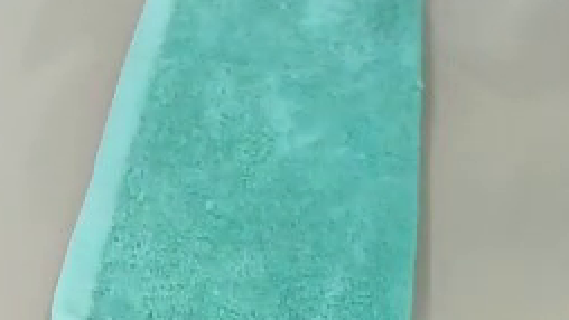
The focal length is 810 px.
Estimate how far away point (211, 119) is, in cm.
43.8
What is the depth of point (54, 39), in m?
0.466
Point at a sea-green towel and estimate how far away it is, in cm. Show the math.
Location: (269, 124)
Endpoints: (111, 110), (422, 132)
Size in the image = √((422 - 111)² + (132 - 110)²) = 312 px
Real size ≈ 17.3 cm
Depth = focal length · real size / size in the image = 810 · 17.3 / 312 = 44.9 cm
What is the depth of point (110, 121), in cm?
43.5
